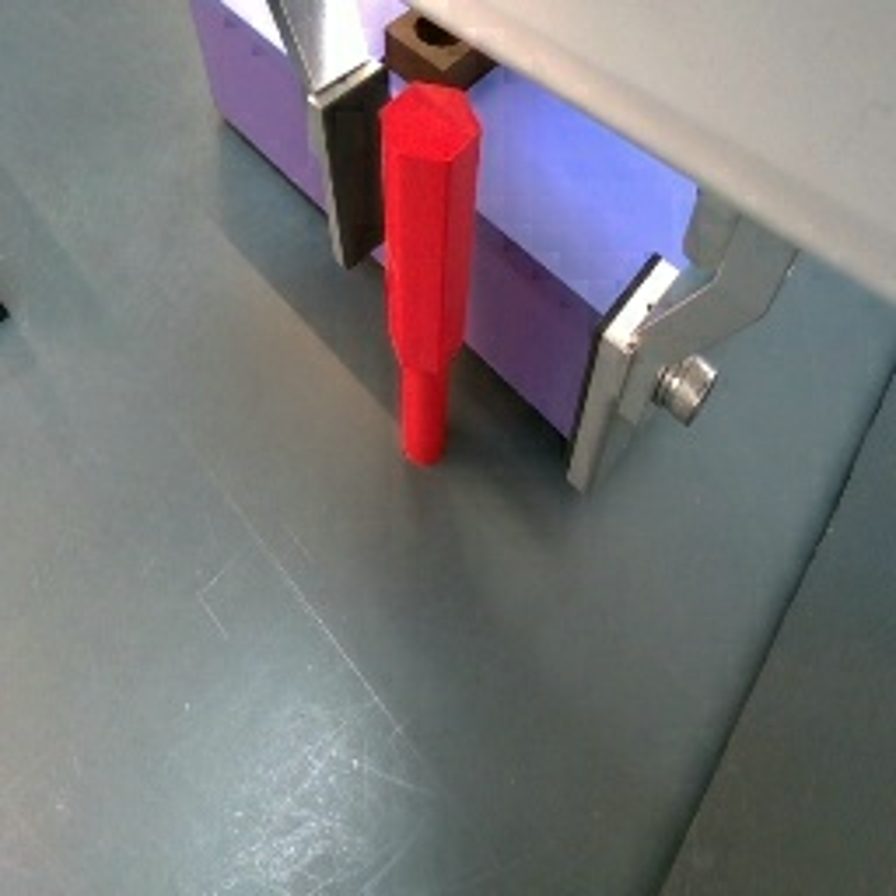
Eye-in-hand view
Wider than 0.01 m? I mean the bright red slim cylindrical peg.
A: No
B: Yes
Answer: B
